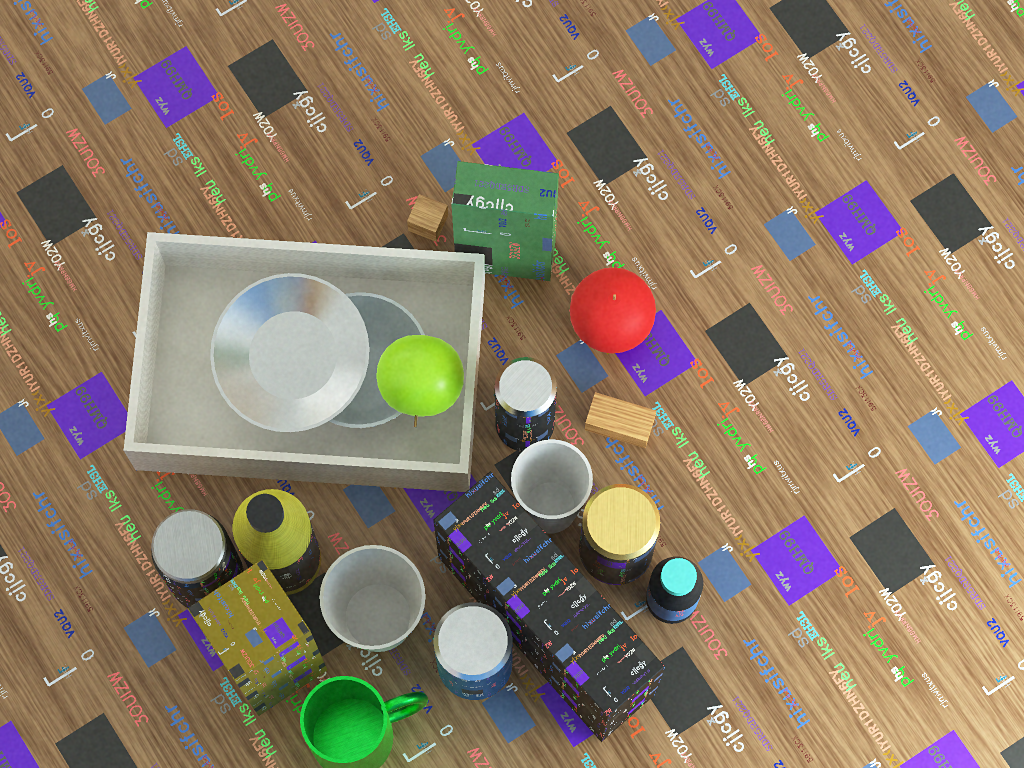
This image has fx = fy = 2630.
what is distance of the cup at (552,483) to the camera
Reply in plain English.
Roughly 2.35m.
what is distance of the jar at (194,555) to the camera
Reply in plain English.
Roughly 2.20m.
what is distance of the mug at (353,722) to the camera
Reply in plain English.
Roughly 2.30m.
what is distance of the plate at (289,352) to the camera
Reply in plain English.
Roughly 2.33m.
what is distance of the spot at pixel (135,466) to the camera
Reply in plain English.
Roughly 2.34m.
